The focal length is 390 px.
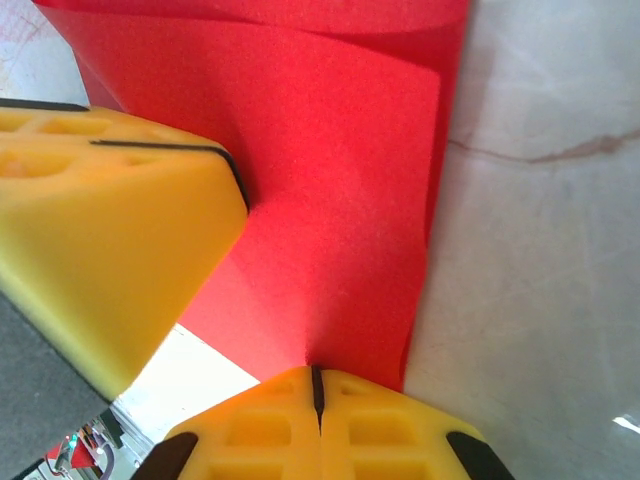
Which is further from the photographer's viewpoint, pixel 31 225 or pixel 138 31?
pixel 138 31

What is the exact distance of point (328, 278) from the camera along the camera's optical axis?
0.07 meters

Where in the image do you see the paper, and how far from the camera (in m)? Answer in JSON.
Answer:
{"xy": [340, 180], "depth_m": 0.061}

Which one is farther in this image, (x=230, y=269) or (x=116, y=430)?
(x=116, y=430)

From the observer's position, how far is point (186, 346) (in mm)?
144

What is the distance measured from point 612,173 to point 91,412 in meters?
0.08

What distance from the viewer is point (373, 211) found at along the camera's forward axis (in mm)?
60

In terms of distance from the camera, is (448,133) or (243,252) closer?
(448,133)

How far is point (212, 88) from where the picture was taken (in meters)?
0.07

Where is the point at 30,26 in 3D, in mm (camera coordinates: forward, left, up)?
(102, 75, 56)

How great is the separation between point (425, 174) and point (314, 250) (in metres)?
0.03

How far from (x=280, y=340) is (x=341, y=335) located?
0.072 ft

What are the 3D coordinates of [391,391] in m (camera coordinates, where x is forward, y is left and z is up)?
(0.076, -0.015, -0.029)

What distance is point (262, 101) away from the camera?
2.46 inches

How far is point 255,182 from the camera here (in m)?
0.07

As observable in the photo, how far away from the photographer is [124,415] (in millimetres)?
318

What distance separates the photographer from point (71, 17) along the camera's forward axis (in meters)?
0.08
